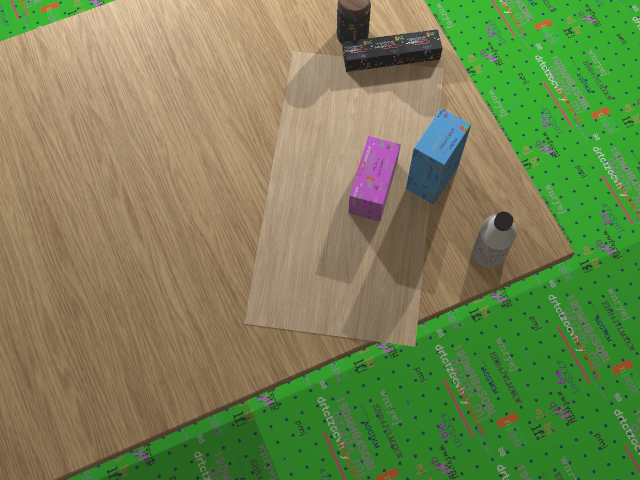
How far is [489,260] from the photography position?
1573 mm

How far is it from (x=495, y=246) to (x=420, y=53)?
44.5 centimetres

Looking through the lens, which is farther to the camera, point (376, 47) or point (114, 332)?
point (376, 47)

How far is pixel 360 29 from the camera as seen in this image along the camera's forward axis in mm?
1723

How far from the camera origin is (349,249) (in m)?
1.618

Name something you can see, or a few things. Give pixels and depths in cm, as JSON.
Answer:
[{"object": "bottle", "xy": [494, 240], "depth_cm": 150.5}]

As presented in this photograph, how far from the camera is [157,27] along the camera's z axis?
1.800m

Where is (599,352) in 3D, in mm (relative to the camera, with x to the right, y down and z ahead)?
(734, 295, 2365)

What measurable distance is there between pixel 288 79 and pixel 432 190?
0.375m

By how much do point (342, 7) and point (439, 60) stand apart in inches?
9.00

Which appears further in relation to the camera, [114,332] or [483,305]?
[483,305]

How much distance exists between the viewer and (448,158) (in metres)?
1.508

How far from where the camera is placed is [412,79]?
175.2cm

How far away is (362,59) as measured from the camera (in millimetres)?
1726

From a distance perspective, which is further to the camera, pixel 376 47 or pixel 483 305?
pixel 483 305

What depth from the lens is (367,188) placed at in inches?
62.24

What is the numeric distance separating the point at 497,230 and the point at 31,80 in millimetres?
942

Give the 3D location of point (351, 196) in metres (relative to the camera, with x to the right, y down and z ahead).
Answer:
(0.055, -0.076, 1.576)
